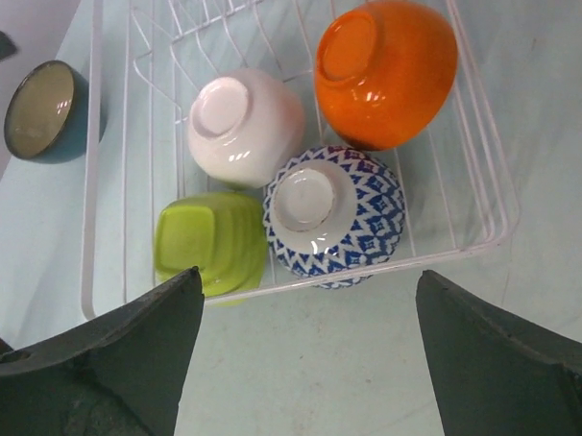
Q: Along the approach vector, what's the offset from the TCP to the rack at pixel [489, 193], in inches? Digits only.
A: 5.6
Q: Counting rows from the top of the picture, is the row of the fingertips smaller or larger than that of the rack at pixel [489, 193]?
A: larger
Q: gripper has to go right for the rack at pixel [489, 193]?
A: yes
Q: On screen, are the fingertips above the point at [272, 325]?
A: yes
